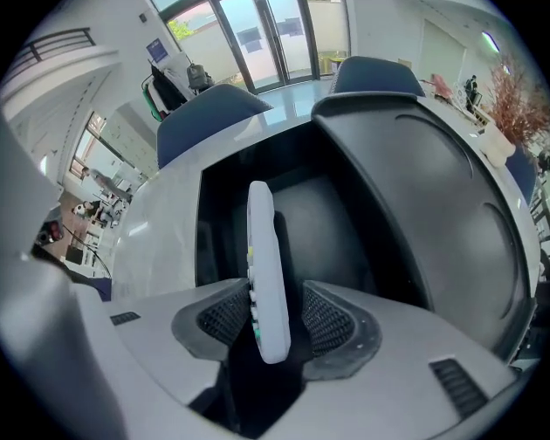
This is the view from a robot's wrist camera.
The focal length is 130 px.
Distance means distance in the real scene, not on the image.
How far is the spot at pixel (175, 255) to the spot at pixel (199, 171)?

15.8 cm

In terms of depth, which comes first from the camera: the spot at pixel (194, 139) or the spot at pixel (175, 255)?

The spot at pixel (175, 255)

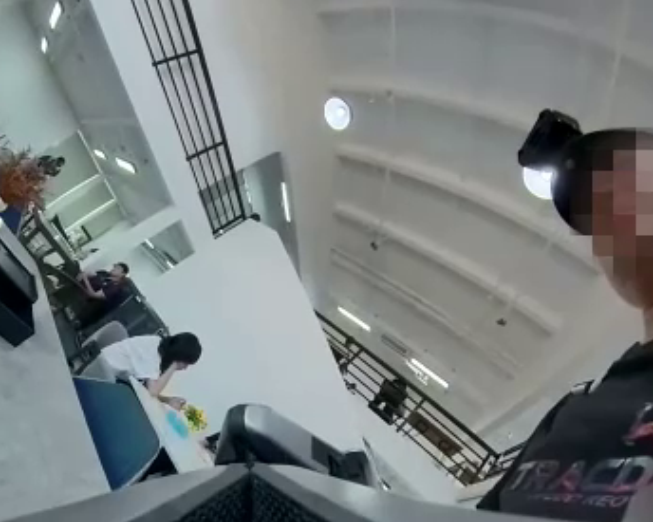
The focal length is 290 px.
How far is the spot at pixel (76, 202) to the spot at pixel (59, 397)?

603.0 cm

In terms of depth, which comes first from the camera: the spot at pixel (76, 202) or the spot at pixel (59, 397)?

The spot at pixel (59, 397)

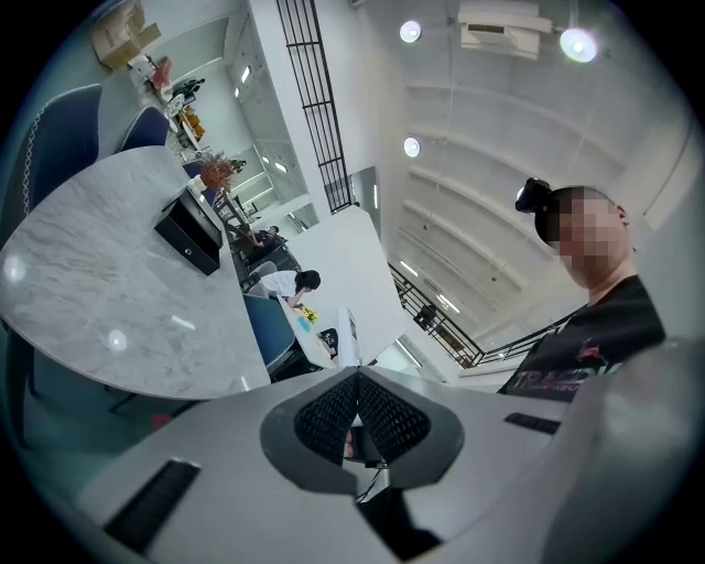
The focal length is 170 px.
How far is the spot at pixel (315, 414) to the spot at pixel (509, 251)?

556.4 cm

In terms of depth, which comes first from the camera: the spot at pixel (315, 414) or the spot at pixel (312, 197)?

The spot at pixel (315, 414)

